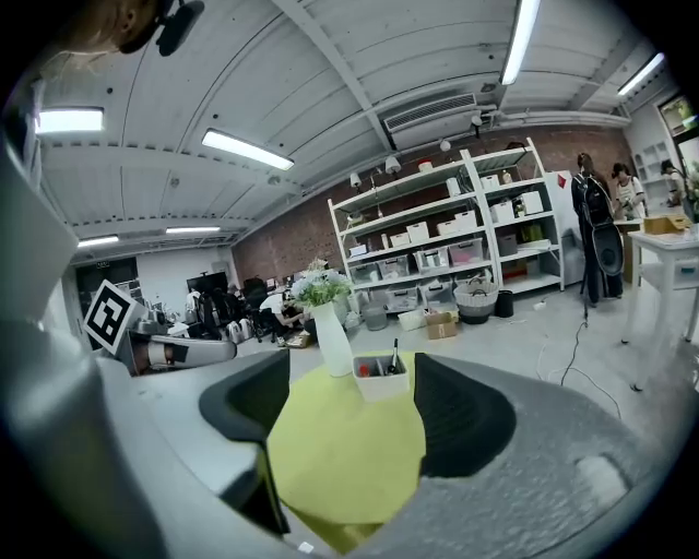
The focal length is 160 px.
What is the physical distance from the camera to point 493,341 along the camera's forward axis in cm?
113.2

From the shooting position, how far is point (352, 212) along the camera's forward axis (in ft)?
9.010

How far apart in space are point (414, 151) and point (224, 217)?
4236mm

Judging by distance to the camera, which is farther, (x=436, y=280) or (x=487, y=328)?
(x=436, y=280)

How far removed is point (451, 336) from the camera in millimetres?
1451

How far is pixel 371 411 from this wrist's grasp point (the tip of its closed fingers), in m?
0.317

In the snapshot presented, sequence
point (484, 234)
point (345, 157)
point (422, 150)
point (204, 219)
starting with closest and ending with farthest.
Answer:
point (484, 234) < point (422, 150) < point (345, 157) < point (204, 219)

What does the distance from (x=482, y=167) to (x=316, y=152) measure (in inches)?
96.23

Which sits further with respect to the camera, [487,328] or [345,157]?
[345,157]

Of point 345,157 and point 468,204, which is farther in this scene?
point 345,157

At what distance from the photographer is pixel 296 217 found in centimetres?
341.8

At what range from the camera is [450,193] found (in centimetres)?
170.1

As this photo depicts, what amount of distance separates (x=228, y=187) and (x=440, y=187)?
3505 millimetres

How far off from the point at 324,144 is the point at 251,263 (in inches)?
148.05

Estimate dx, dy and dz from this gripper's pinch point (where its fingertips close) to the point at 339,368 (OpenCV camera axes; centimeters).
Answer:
(-2.0, 21.1, 34.0)

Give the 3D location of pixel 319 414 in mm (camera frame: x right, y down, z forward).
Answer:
(-68, 321, 322)

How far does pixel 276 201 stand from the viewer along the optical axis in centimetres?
351.1

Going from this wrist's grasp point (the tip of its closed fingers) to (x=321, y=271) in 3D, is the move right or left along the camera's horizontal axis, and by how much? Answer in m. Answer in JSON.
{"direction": "left", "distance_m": 0.063}

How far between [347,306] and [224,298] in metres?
2.886

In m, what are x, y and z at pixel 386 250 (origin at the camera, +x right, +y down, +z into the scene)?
(0.495, -0.361, 2.133)

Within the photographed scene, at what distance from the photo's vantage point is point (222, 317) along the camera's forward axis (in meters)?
4.111

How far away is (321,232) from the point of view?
3.182m

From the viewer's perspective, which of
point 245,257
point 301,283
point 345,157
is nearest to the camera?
point 301,283

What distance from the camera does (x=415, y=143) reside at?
2.008 m

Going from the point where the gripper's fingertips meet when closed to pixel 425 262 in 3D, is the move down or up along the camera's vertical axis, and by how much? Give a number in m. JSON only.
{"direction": "up", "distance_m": 0.236}

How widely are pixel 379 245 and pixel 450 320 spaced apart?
1.606 metres

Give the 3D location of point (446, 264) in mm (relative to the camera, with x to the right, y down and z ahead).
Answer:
(1138, -154, 1764)
